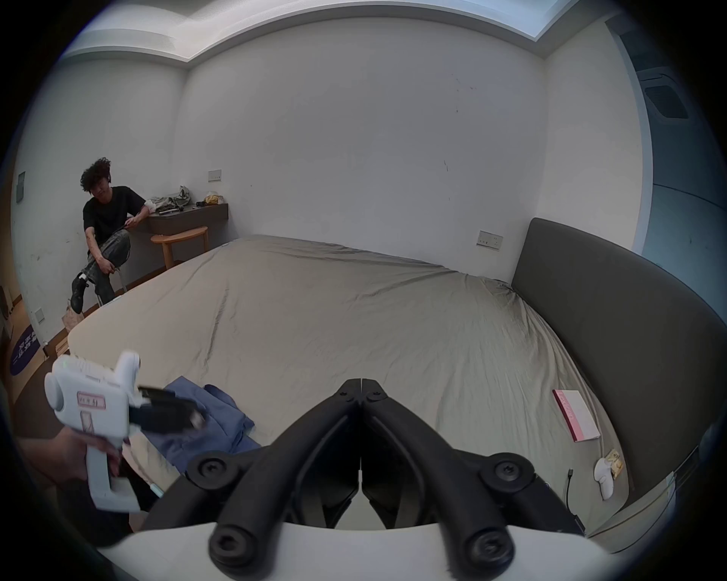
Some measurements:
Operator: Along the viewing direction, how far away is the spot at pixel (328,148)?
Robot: Approx. 1.18 meters
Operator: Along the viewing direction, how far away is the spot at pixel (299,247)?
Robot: Approx. 1.33 meters
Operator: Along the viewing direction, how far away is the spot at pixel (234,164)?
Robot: Approx. 1.32 meters
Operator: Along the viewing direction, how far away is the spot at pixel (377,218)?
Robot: Approx. 1.33 meters
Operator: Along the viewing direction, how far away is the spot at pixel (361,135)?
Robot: Approx. 1.12 meters
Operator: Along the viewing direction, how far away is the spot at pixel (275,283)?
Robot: Approx. 0.87 meters
